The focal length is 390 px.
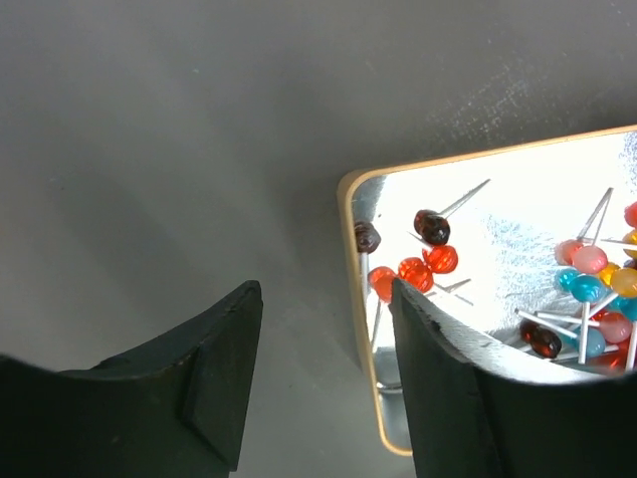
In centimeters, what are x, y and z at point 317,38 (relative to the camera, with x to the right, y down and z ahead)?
(0.0, -8.8, 17.1)

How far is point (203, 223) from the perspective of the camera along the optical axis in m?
0.187

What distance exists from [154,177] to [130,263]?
4.4 cm

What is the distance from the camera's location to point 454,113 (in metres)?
0.178

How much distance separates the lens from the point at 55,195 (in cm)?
18.4

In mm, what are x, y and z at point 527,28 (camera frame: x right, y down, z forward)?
(93, -93, 171)

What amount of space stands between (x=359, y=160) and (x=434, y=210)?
4.3 cm

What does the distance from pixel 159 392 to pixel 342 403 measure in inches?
6.40

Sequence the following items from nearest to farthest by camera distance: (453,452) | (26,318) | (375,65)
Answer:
(453,452)
(375,65)
(26,318)

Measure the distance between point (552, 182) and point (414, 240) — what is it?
0.233 ft

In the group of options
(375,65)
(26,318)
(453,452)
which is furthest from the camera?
(26,318)

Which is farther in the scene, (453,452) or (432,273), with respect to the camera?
(432,273)

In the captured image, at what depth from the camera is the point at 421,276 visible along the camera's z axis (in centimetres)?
18.3

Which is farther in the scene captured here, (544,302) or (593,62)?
(544,302)

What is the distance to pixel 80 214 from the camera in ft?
0.608

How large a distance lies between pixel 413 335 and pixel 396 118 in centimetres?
10.7

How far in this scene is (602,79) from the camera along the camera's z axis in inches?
6.93

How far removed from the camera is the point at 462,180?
0.604 feet

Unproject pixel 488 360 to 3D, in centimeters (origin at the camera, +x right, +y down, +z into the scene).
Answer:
(3.3, 2.3, 7.5)

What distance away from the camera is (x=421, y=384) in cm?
10.1

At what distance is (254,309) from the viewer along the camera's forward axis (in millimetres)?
138

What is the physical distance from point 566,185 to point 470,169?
4.8 cm

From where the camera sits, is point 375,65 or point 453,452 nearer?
point 453,452
